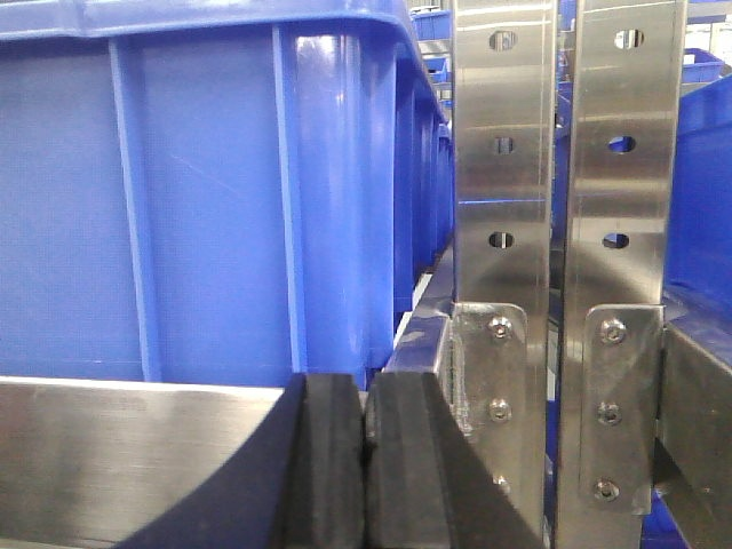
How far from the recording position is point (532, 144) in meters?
0.28

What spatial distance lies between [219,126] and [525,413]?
223 mm

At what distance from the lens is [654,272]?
294 millimetres

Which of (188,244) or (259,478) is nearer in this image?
(259,478)

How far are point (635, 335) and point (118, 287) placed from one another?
0.26m

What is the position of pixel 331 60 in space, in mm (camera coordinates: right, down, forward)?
(-8, -70, 209)

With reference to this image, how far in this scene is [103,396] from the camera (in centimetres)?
21.7

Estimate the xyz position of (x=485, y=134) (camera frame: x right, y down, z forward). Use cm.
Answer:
(6.6, -5.7, 28.0)

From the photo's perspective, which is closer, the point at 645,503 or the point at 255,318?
the point at 255,318

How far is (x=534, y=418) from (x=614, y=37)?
0.20m

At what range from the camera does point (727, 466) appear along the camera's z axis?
0.769 ft

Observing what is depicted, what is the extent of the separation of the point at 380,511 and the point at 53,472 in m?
0.20

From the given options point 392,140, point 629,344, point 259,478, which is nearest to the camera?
point 259,478

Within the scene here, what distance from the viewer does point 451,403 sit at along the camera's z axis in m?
0.31

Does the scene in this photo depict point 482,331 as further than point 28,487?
Yes

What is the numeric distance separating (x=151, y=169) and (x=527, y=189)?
0.580 feet

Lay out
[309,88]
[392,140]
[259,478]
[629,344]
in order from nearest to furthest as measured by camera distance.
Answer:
[259,478] → [309,88] → [392,140] → [629,344]

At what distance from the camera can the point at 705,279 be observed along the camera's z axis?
43.1 cm

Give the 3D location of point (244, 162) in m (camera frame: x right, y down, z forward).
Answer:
(-0.041, -0.034, 0.219)

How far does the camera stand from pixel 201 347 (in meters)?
0.24

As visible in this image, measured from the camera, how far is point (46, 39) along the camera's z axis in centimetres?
21.6

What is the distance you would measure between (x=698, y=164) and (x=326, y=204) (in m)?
0.35

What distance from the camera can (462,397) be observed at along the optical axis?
1.040 ft
